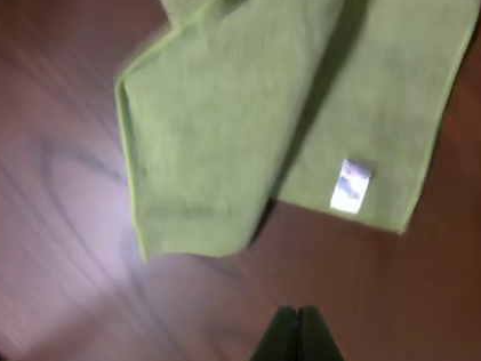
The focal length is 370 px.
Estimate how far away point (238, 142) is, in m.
0.267
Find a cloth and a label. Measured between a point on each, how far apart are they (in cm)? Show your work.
Cloth: at (274, 109), depth ≈ 26.1 cm
Label: at (352, 184), depth ≈ 26.5 cm
Gap in the image plane ≈ 7.6 cm
Depth gap = 26.5 − 26.1 = 0.4 cm
Straight-line distance = √(gap in the image plane² + depth gap²) = √(7.6² + 0.4²) = 7.6 cm
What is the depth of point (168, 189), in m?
0.276
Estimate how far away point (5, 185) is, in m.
0.289
